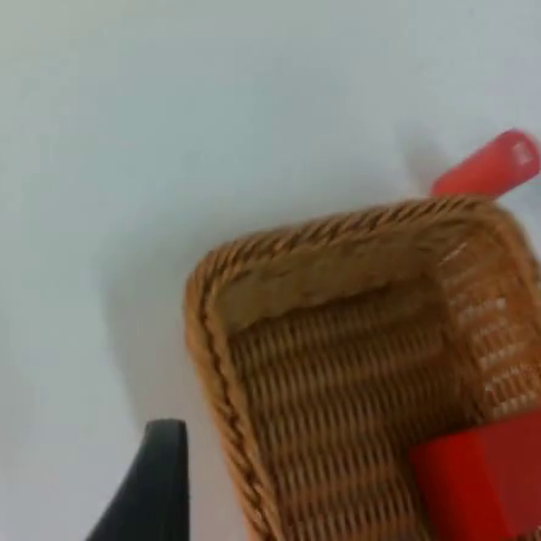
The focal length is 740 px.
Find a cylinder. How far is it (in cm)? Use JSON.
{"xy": [485, 170], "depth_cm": 42.2}
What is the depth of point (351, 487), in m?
0.38
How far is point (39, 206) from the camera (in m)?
0.40
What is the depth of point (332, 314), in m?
0.41
